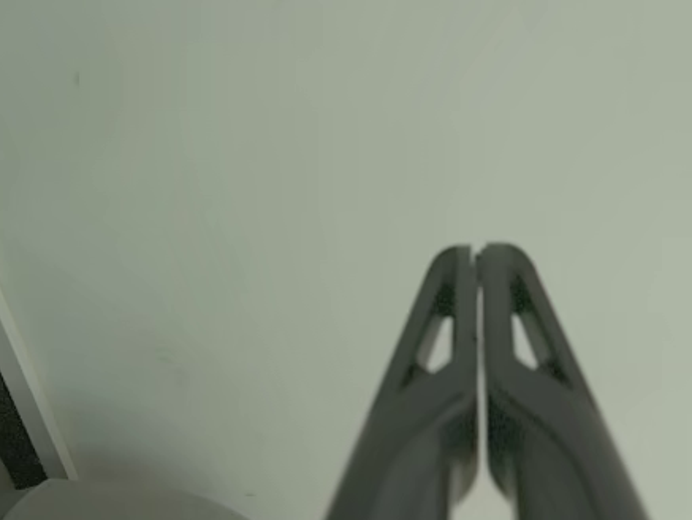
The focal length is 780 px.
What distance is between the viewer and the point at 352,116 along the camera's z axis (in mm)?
592

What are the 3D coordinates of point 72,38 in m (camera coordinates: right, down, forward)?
(-0.198, -0.163, 0.591)

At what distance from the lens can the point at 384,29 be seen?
0.546 meters

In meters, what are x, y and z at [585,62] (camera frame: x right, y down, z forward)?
(0.174, -0.143, 0.537)

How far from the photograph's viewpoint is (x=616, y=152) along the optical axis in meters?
0.574

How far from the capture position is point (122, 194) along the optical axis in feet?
2.195

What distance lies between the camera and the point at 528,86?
0.554 m

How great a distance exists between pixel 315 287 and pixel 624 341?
0.283m

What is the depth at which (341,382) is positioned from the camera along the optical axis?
2.502 feet

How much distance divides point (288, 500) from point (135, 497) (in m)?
0.201

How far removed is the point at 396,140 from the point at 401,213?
0.067m

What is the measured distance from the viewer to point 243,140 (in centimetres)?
61.9

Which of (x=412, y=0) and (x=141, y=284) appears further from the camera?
(x=141, y=284)

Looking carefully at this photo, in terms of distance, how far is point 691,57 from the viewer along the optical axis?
521mm

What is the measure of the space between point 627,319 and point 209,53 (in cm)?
41.6

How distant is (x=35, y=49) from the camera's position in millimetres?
601

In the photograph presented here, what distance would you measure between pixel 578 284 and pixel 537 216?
0.264 ft

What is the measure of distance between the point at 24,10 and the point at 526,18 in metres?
0.362

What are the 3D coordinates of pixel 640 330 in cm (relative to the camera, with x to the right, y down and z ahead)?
(26.6, 6.4, 67.3)
